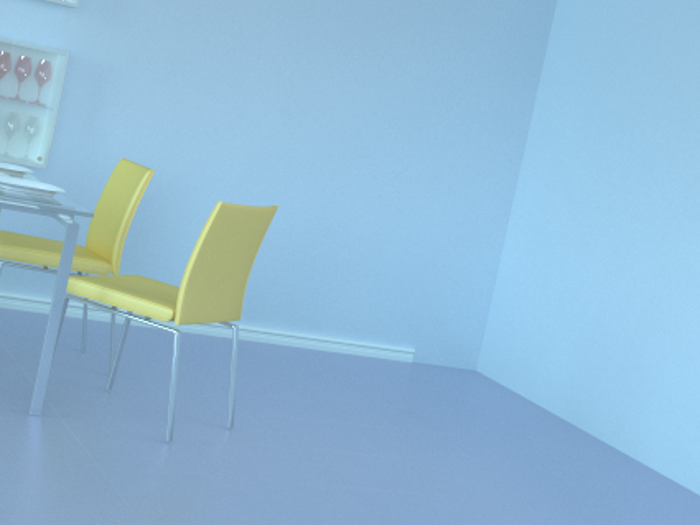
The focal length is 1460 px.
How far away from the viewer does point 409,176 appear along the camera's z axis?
636 centimetres

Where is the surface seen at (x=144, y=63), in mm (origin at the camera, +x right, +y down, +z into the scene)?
(-813, -792, 5836)

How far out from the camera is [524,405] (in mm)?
5994

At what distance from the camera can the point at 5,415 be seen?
4134mm

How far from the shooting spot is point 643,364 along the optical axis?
5.39 metres

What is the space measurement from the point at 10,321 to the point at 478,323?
84.2 inches

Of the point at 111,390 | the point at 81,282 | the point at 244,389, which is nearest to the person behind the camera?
the point at 81,282

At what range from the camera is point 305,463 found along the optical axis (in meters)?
4.27

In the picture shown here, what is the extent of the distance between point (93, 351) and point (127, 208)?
26.4 inches

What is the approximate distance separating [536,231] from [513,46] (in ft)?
2.75

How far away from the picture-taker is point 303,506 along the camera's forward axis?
382 cm

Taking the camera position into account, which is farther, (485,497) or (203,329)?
(203,329)

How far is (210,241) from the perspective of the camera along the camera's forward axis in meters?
4.17

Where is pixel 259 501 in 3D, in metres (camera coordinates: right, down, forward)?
(-0.23, 0.61, 3.78)

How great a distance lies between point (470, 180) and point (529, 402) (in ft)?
3.44

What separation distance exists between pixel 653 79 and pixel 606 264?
0.75 meters

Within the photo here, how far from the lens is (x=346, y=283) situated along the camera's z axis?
6335 millimetres

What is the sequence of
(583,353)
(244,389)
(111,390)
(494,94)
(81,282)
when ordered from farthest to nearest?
(494,94) → (583,353) → (244,389) → (111,390) → (81,282)

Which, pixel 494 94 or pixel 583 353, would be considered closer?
pixel 583 353

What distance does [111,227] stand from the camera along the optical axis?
499 cm

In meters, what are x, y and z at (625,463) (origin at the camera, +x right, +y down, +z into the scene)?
(0.99, 0.72, 5.23)

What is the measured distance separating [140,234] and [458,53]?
1590 millimetres
